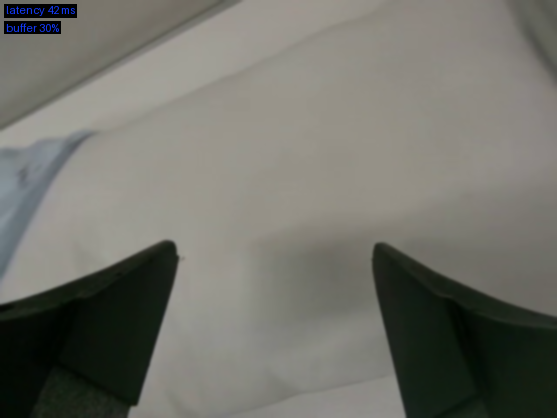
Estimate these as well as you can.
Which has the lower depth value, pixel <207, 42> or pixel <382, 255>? Pixel <382, 255>.
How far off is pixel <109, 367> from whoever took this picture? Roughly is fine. 9 cm.
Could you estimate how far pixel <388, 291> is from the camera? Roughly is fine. 13 cm.
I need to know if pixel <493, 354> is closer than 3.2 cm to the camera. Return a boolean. False
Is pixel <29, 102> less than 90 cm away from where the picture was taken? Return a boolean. True
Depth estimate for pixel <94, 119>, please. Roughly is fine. 51 cm.
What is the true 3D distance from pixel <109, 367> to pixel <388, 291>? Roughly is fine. 9 cm.
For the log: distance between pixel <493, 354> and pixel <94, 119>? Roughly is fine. 58 cm.
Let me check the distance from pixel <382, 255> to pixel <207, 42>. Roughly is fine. 46 cm.
